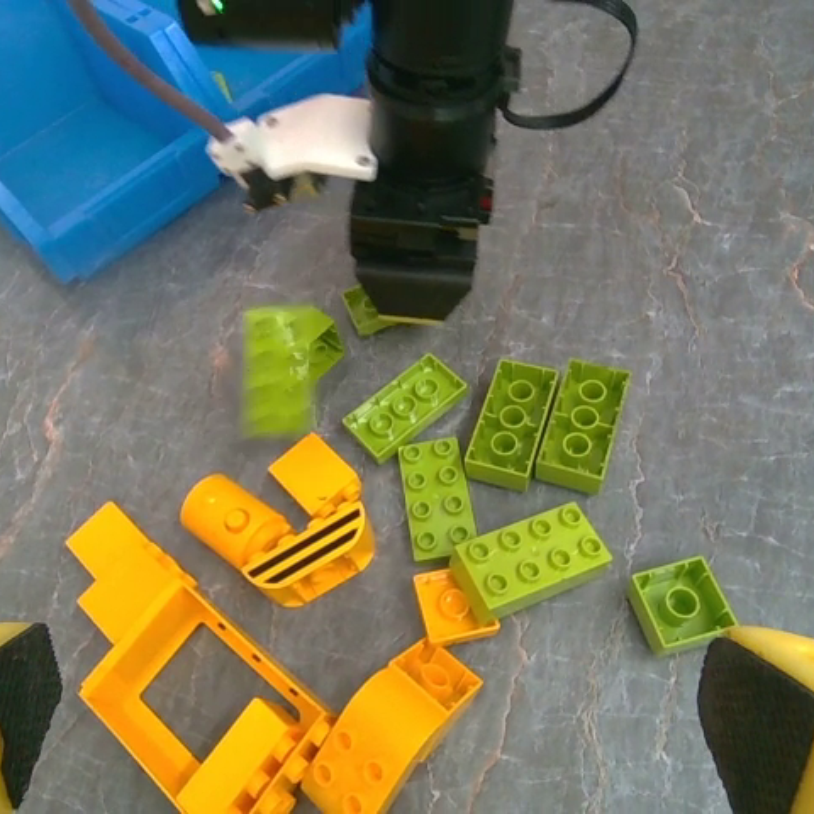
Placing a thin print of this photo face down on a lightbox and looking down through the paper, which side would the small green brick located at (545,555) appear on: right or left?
left
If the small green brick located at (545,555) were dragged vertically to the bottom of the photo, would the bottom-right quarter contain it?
yes
